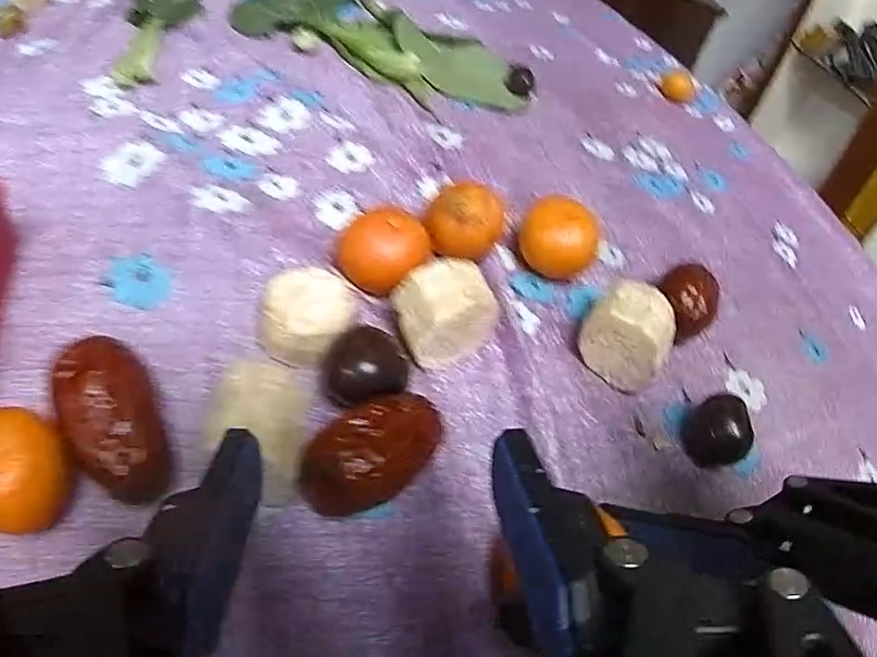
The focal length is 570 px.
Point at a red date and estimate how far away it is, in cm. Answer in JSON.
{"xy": [370, 453], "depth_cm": 14.1}
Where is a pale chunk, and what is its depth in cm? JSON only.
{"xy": [261, 412], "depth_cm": 15.8}
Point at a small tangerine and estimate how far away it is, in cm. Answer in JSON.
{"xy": [678, 85], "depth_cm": 44.3}
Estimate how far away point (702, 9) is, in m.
1.34
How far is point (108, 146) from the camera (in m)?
0.24
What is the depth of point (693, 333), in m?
0.22
